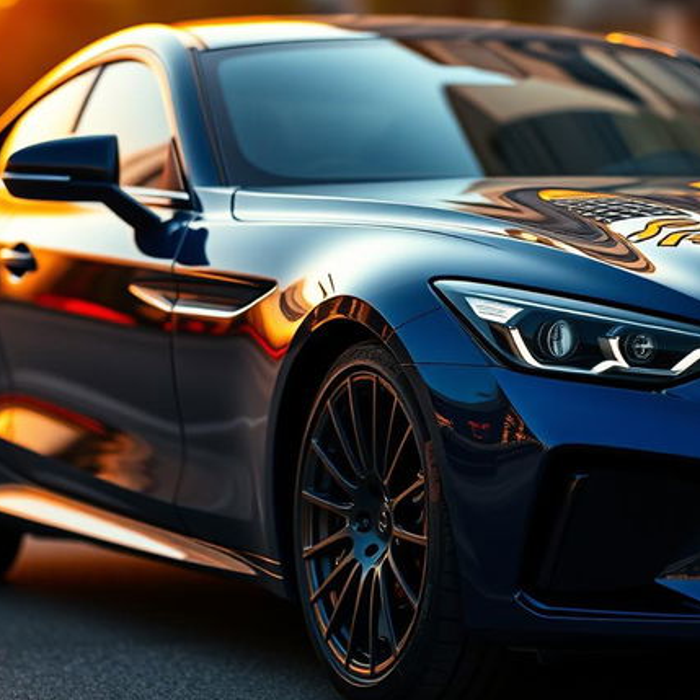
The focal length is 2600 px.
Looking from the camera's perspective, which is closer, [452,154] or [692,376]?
[692,376]

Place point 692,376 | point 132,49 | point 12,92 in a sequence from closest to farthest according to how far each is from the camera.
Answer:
1. point 692,376
2. point 132,49
3. point 12,92

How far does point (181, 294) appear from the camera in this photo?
18.9 feet

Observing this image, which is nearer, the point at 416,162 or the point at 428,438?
the point at 428,438

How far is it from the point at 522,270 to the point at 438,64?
1754mm

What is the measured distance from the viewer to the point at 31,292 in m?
6.59

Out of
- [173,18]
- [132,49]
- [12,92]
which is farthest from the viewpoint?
[12,92]

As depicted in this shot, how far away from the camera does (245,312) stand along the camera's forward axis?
5.46 m

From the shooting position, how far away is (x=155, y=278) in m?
5.89

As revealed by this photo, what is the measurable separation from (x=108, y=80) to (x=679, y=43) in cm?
3701

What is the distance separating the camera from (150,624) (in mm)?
6575

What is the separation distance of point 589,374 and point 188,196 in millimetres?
1644

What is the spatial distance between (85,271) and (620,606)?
208 cm

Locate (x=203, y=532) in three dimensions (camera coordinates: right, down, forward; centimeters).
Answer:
(-32, 40, 572)

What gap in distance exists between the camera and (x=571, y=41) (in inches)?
269

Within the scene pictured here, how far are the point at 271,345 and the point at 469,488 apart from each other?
31.5 inches

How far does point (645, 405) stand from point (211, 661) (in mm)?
1745

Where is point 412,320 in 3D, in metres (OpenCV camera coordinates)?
(0.12, -0.05, 4.84)

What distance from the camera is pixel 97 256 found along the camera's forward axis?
623 centimetres

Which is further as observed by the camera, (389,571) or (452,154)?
(452,154)

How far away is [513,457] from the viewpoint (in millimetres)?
4603

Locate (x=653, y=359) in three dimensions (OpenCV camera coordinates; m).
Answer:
(0.54, 0.02, 4.58)

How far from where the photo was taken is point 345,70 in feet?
20.9
